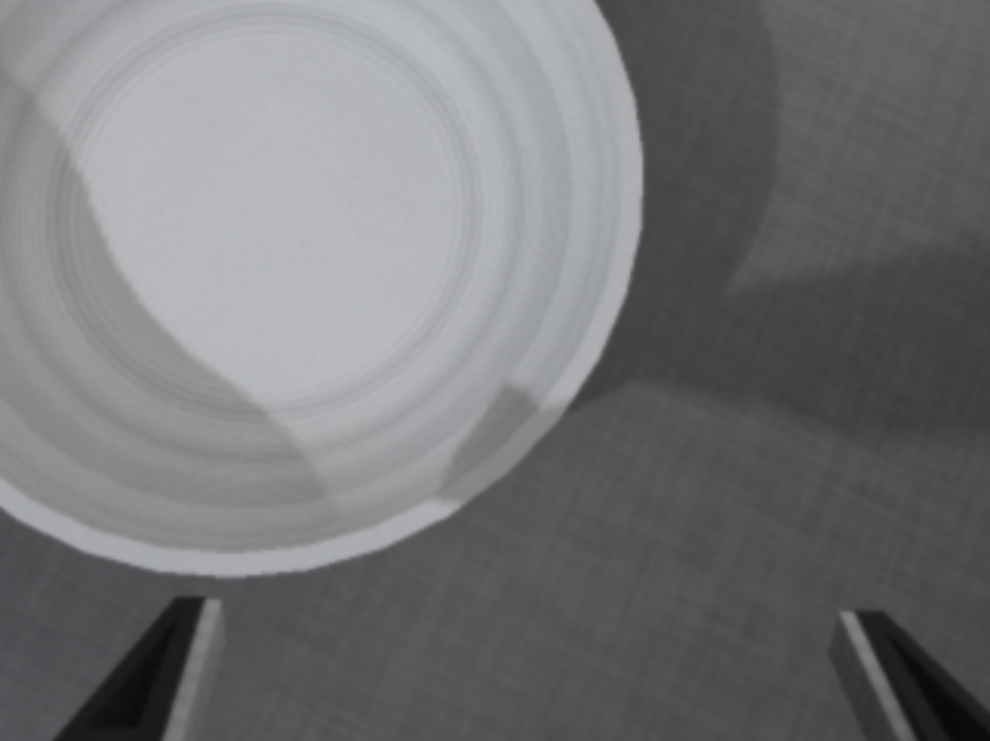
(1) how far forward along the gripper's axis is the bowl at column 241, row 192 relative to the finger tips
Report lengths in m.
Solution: The bowl at column 241, row 192 is 0.08 m ahead.
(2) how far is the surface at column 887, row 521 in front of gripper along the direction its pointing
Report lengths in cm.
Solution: Estimated 5 cm.
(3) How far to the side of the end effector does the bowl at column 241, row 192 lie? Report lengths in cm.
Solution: Around 4 cm left.
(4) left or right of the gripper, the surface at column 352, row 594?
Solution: Left for the surface at column 352, row 594.
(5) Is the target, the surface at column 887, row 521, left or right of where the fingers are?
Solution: That's right.
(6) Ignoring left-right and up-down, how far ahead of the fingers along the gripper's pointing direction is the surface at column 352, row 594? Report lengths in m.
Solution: Close to 0.04 m.
